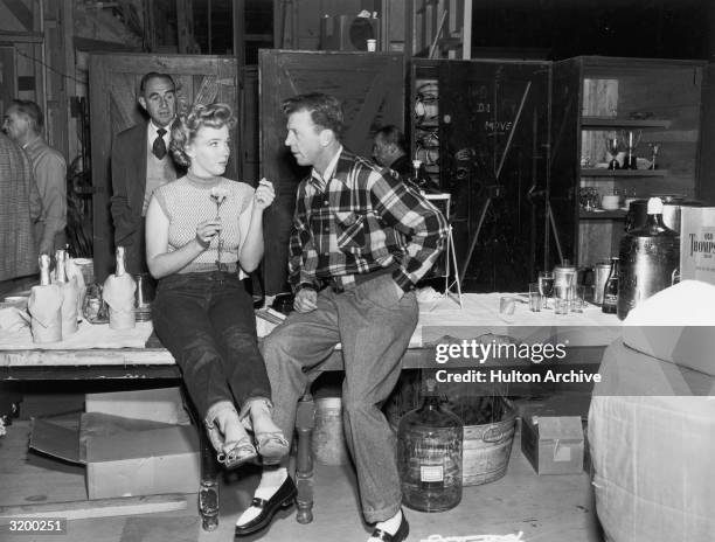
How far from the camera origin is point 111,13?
33.4ft

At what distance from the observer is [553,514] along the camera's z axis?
3307mm

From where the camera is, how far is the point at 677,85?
7.43m

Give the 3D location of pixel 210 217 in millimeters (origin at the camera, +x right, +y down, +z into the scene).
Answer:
(-607, -220, 3254)

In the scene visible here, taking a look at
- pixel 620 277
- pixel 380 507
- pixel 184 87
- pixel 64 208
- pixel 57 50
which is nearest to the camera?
pixel 380 507

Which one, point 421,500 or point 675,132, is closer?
point 421,500

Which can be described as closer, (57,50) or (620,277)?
(620,277)

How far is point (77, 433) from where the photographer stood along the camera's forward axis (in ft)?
11.8

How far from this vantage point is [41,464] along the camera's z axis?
380cm

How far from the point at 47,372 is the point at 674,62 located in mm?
6262

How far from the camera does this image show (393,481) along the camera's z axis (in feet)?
9.55

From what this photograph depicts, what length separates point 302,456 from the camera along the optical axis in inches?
125

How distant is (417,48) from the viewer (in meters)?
9.09

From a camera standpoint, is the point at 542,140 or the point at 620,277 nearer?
the point at 620,277

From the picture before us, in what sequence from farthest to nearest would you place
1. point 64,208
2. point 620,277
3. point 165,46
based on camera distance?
point 165,46, point 64,208, point 620,277

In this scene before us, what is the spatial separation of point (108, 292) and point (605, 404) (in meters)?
2.40

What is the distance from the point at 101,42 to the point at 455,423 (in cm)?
820

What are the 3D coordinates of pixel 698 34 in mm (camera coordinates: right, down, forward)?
(3887, -2700, 8969)

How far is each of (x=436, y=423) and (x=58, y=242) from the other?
321 centimetres

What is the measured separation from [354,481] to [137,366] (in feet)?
3.93

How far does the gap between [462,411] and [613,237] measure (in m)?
4.94

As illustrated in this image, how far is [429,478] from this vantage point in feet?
10.7

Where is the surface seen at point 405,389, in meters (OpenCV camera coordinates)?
(0.24, 0.60, 3.97)
